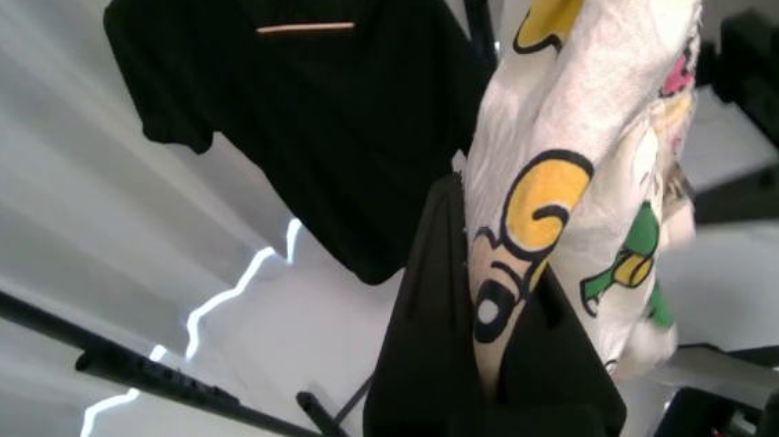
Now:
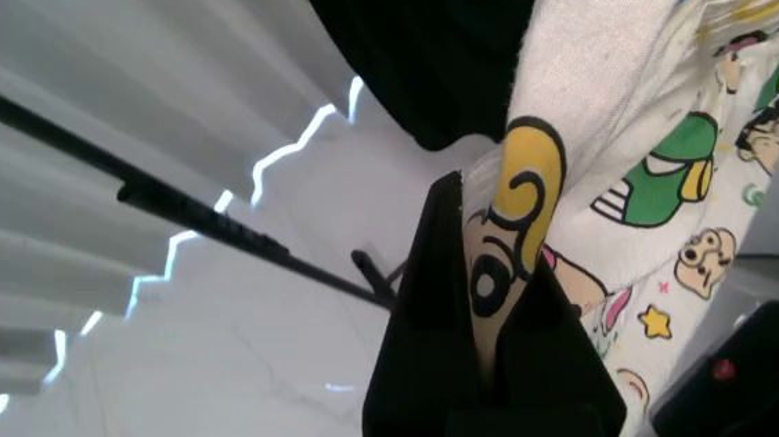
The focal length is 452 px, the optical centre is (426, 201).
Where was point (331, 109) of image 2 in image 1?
[270, 252]
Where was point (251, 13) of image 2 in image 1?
[193, 171]
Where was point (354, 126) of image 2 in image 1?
[293, 266]
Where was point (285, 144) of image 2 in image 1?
[223, 290]
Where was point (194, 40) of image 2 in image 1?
[135, 200]
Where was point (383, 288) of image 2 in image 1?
[332, 428]
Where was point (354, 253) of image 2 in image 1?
[300, 395]
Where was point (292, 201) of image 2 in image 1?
[231, 348]
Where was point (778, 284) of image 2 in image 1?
[685, 370]
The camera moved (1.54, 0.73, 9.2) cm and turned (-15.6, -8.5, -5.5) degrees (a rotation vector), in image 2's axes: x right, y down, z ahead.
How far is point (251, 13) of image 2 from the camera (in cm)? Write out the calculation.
Same point in image 1: (193, 171)
Lens distortion: small
Corrected for the turn = (193, 171) rotated by (15.6, 8.5, 5.5) degrees = (271, 28)
Shift in x = 271 - 251 = 20 px
Pixels from centre = 271 - 426 = -155 px
Depth = (focal length * move right - pixels from centre * move ahead) / shift = (452 * 1.54 - (-155) * 9.2) / 20 = (696.08 - (-1426)) / 20 = 2122.08 / 20 = 106.1 cm
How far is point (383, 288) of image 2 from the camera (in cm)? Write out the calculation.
Same point in image 1: (332, 428)
Lens distortion: small
Corrected for the turn = (332, 428) rotated by (15.6, 8.5, 5.5) degrees = (392, 281)
Shift in x = 392 - 383 = 9 px, too small to triangulate
Depth by eye: about 113.5 cm
